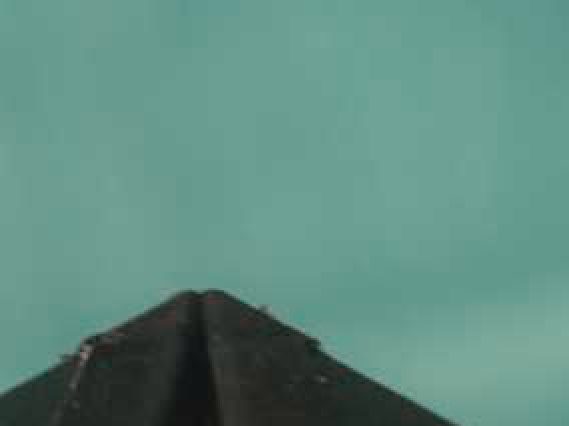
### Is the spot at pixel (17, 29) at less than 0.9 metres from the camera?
yes

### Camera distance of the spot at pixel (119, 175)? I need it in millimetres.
439 millimetres

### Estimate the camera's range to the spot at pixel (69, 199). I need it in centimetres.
44.0 centimetres

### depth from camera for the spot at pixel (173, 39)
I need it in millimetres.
432 millimetres

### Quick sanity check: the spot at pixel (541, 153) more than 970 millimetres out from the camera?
no

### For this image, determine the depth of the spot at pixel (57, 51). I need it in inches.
17.0 inches

